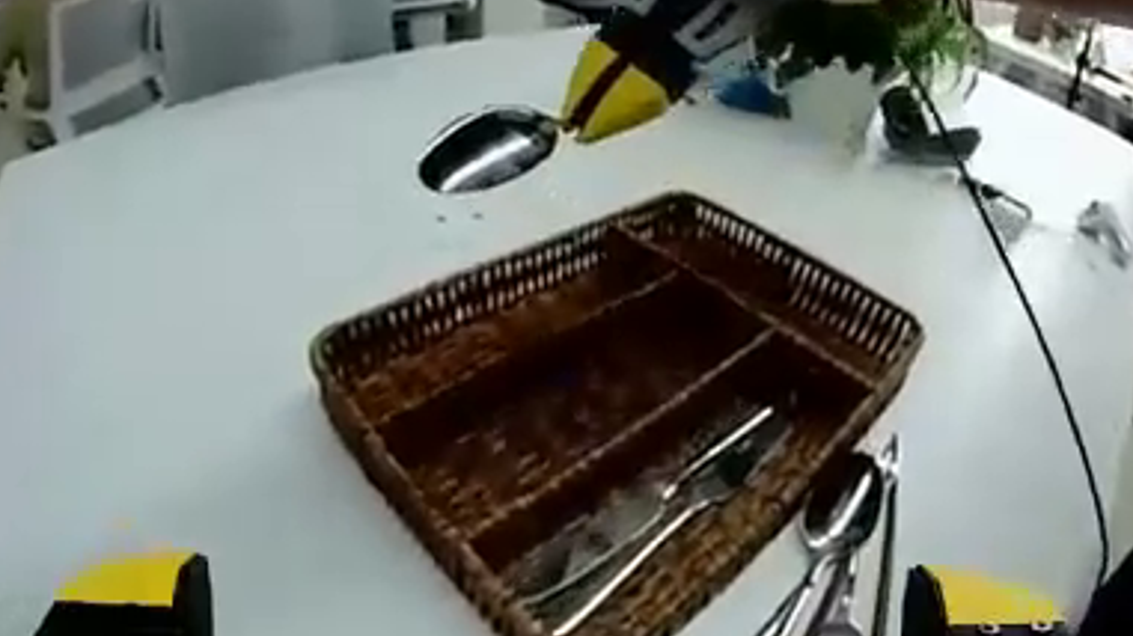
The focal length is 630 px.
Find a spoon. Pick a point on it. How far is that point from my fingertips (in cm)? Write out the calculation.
Where the fingertips would meet: pixel (551, 505), depth ≈ 12.4 cm
Spoon: pixel (486, 150), depth ≈ 27.4 cm
Forward = object depth - fingertip depth = 27.4 - 12.4 = 15.0 cm
Right of the fingertips ≈ -3.2 cm
Down from the fingertips ≈ -10.1 cm
Total distance = √(forward² + right² + down²) = √(15.0² + (-3.2)² + (-10.1)²) = 18.4 cm
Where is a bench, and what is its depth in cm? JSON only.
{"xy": [173, 358], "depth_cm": 39.1}
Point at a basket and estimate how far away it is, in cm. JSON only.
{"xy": [468, 491], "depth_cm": 32.6}
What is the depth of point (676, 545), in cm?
30.7
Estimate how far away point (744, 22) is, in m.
0.280
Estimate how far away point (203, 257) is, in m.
0.499
